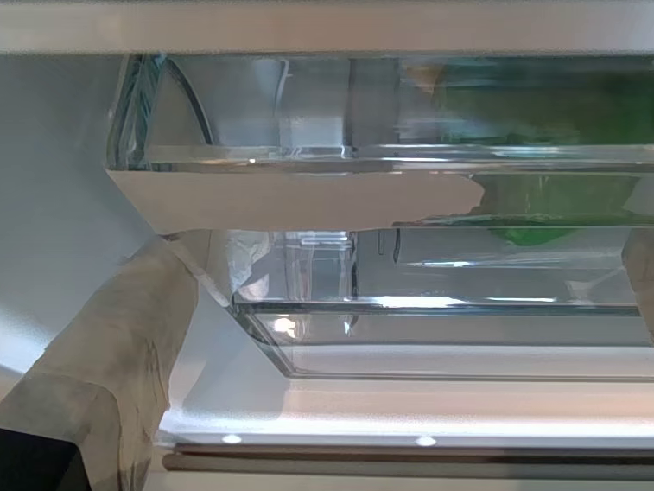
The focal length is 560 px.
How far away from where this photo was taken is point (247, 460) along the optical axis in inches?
10.66

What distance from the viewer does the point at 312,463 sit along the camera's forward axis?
267 mm

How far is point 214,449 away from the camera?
275 millimetres

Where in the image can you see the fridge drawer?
(296, 200)

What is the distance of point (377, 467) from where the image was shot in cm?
26.4

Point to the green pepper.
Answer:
(573, 110)

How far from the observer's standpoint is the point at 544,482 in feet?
0.833

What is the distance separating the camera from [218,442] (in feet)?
0.897

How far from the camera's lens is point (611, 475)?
0.826ft
